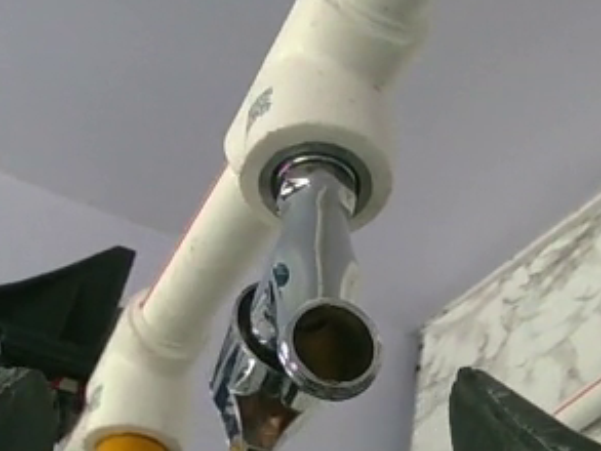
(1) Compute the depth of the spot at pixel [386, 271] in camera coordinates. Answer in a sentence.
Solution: The distance between the lens and the spot at pixel [386, 271] is 91.8 cm.
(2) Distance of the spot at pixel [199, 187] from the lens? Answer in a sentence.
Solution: By my estimate, the spot at pixel [199, 187] is 83.9 cm from the camera.
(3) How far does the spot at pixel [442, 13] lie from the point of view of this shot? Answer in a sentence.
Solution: The spot at pixel [442, 13] is at a depth of 62.4 cm.
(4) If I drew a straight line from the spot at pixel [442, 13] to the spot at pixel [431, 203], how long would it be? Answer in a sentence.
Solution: distance from the spot at pixel [442, 13] to the spot at pixel [431, 203] is roughly 23.2 cm
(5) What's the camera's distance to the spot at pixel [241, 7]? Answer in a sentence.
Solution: The camera is separated from the spot at pixel [241, 7] by 64.9 cm.
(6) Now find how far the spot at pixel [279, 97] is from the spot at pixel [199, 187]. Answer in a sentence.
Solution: The spot at pixel [279, 97] lies at a distance from the spot at pixel [199, 187] of about 65.7 cm.
